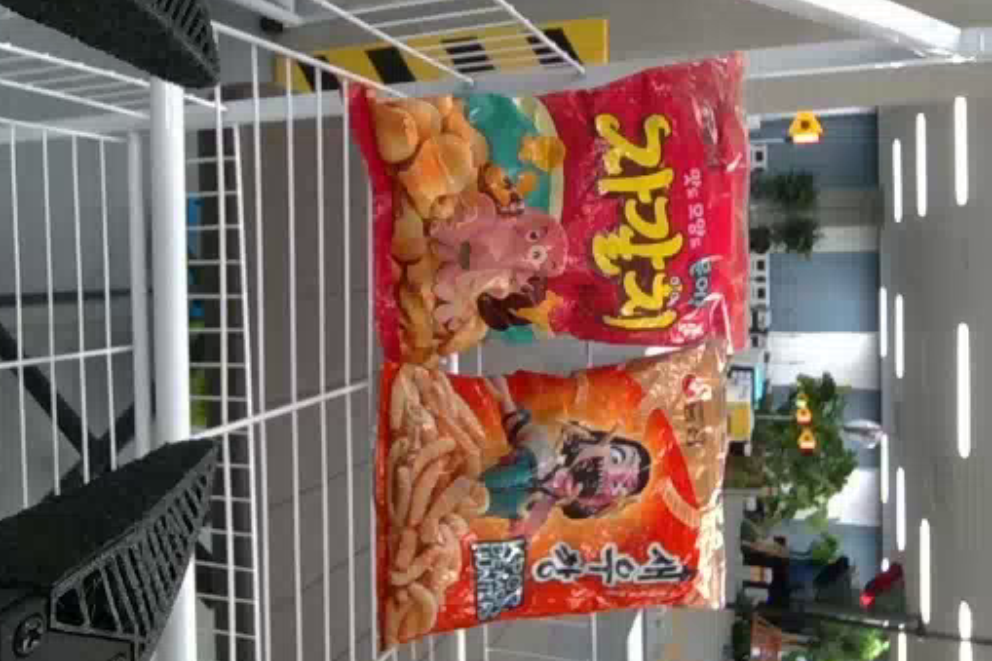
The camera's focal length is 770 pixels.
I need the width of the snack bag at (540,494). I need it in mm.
~201 millimeters
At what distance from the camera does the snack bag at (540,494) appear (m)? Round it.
~0.42 meters
